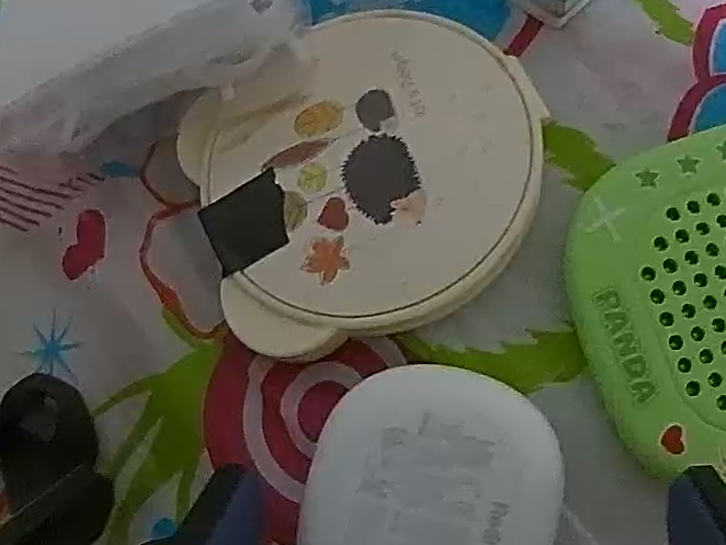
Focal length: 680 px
<question>Hey, quick one: is the compact or the earbud case seen at (433, 511) the smaller object in real life?</question>
<answer>earbud case</answer>
<question>Considering only the image's vertical axis, to reach the earbud case seen at (433, 511), which way does the compact need to move?</question>
<answer>down</answer>
